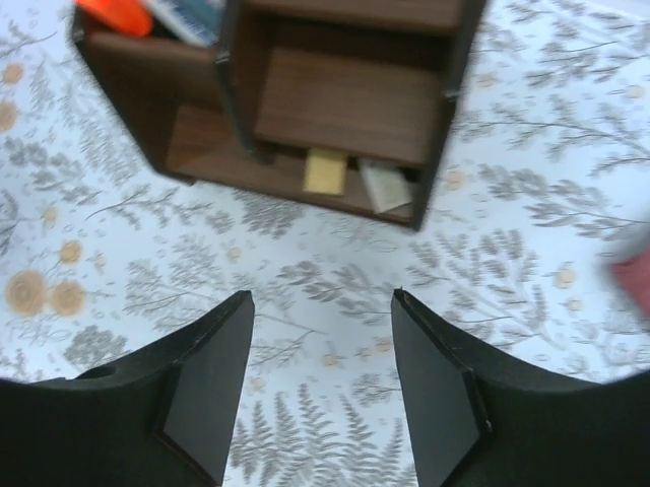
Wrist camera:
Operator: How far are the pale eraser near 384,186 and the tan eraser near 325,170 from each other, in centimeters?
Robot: Around 3.6cm.
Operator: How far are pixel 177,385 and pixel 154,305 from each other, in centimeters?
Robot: Around 26.7cm.
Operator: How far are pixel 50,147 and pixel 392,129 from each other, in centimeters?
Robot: Around 30.6cm.
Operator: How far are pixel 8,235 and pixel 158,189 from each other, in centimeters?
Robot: Around 14.7cm.
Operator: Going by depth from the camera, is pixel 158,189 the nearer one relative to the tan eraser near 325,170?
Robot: nope
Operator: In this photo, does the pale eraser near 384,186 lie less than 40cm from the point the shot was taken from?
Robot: yep
